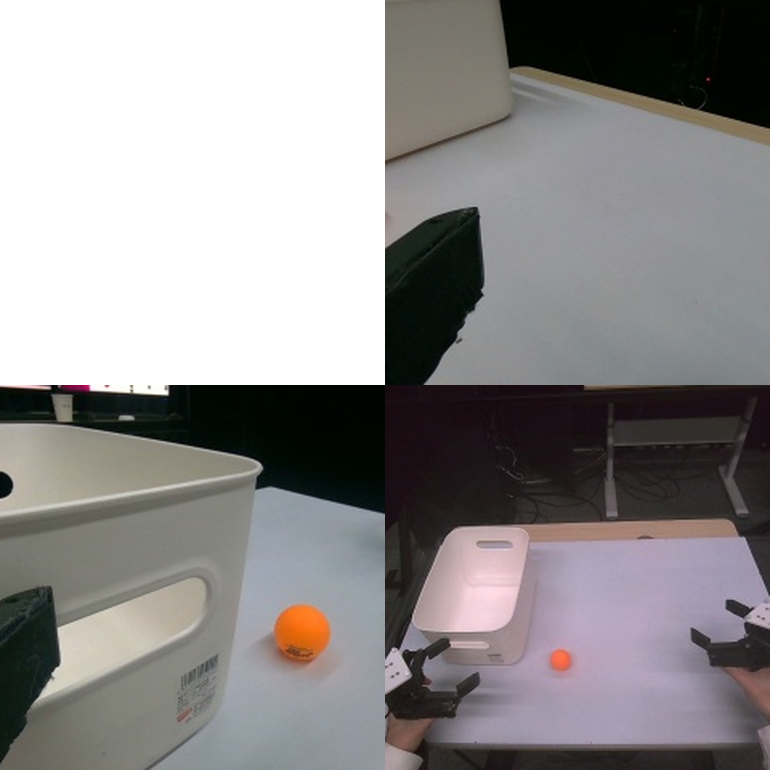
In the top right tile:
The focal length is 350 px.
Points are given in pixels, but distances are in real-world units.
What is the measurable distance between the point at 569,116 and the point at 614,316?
309mm

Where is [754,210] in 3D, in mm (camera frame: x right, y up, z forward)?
(137, -14, 256)

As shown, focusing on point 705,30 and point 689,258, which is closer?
point 689,258

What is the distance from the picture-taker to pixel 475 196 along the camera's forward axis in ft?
1.047

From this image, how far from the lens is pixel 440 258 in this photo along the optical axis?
6.4cm

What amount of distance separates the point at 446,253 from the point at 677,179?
0.270 m

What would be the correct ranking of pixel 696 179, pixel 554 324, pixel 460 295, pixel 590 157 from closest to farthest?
pixel 460 295, pixel 554 324, pixel 696 179, pixel 590 157

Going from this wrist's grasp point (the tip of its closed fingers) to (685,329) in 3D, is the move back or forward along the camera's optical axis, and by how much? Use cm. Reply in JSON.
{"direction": "forward", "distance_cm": 7.4}

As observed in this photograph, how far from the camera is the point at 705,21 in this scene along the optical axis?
1.330m

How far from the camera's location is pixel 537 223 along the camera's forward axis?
0.277m

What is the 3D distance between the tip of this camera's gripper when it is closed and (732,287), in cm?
12.8

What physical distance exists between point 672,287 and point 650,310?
0.071ft

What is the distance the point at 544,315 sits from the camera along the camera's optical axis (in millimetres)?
206

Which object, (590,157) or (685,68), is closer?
(590,157)

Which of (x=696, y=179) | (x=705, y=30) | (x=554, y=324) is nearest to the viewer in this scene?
(x=554, y=324)

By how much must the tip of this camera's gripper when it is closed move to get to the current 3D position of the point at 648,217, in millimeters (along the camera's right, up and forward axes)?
(34, -13, 155)

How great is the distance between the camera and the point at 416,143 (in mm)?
389

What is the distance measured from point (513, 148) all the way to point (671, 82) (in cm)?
119.9

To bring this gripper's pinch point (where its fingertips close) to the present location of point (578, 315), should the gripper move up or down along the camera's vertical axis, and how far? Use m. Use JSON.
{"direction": "down", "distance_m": 0.065}

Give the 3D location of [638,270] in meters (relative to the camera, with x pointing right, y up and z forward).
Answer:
(0.041, -0.051, 0.224)

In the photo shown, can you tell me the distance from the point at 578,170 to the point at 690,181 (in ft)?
0.350

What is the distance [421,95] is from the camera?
0.374 meters

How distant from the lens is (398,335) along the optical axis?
5.4cm

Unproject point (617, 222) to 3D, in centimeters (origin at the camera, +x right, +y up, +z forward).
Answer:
(3.1, -2.3, 26.7)

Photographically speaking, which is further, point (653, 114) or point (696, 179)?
point (653, 114)

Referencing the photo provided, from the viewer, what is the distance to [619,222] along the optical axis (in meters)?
0.266

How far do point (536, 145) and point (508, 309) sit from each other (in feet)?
0.713
